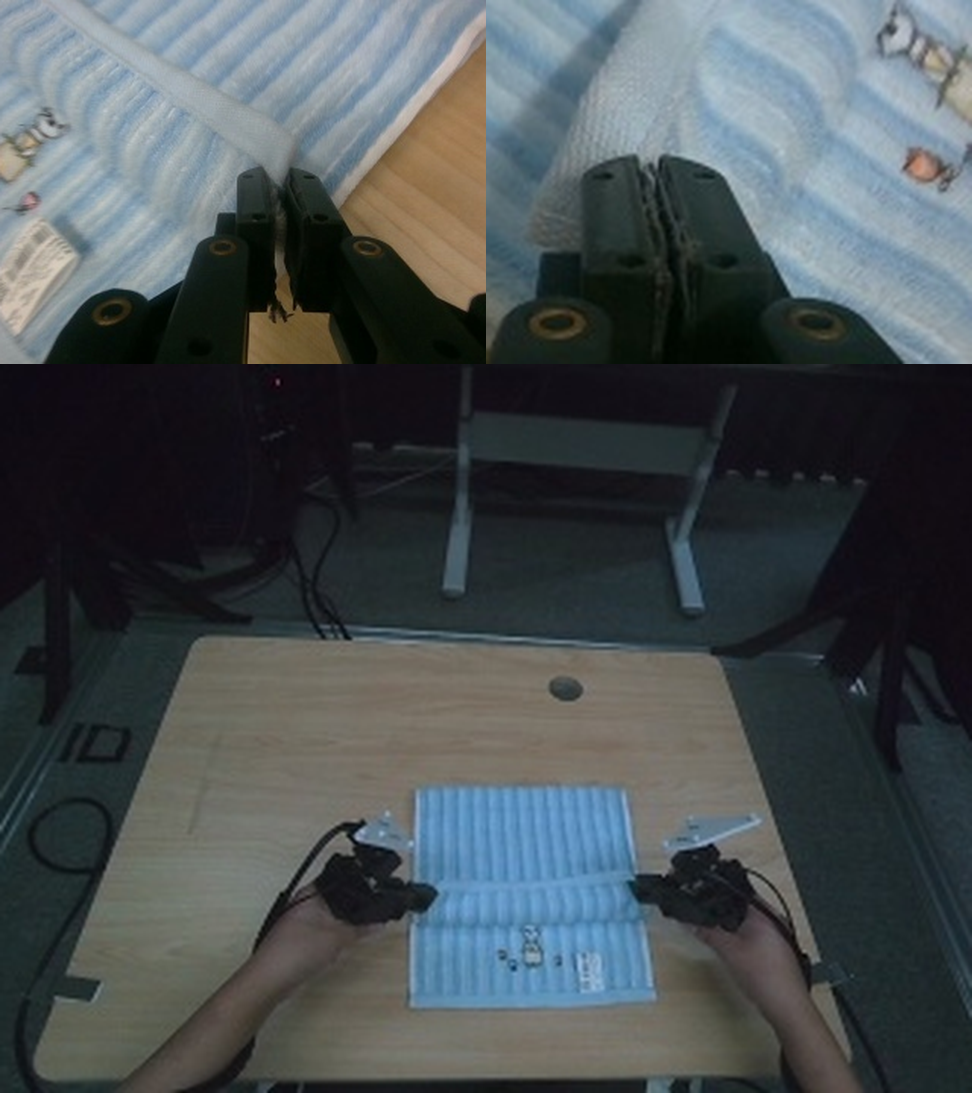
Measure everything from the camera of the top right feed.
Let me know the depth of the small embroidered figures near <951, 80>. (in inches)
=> 8.0 in
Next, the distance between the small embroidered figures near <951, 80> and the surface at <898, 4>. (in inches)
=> 1.0 in
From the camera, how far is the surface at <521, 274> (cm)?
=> 12.0 cm
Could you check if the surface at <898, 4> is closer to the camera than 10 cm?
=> no
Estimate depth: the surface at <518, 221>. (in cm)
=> 13.0 cm
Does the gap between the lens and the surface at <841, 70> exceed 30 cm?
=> no
